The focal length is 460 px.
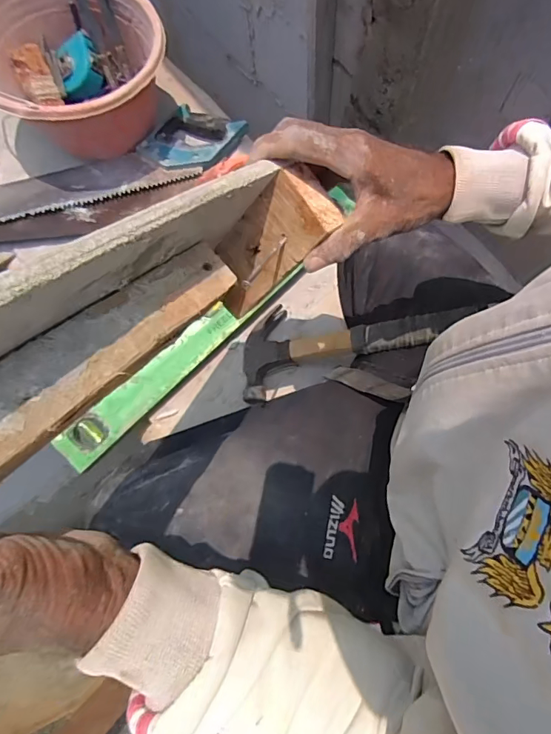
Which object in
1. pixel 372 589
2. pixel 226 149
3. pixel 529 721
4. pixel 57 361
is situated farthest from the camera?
pixel 226 149

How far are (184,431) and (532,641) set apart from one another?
495 mm

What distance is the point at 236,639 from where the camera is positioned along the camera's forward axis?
26.5cm

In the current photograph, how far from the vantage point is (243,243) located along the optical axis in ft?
1.197

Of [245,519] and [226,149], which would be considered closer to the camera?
[245,519]

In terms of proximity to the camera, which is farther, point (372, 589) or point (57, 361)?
point (372, 589)

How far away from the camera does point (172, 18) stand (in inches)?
39.01

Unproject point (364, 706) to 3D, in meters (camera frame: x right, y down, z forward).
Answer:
(0.053, 0.194, 0.279)

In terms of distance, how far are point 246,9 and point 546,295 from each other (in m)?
0.808

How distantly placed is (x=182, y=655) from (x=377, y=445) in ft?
1.012

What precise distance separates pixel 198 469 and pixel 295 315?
0.253 m

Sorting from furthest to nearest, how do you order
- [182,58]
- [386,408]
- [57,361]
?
[182,58] > [386,408] > [57,361]

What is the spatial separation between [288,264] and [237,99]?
0.829 metres

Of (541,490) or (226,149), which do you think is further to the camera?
(226,149)

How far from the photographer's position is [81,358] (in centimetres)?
23.5

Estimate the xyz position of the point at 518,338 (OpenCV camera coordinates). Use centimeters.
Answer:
(12.4, -1.4, 22.4)

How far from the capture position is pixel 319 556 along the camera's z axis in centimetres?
47.9

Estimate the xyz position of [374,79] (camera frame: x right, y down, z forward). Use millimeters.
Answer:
(136, -394, 589)

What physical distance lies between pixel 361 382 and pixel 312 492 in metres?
0.140

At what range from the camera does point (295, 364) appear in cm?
63.5

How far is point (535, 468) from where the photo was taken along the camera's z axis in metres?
0.196

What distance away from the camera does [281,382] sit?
636 mm

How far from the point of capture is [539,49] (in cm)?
147.8
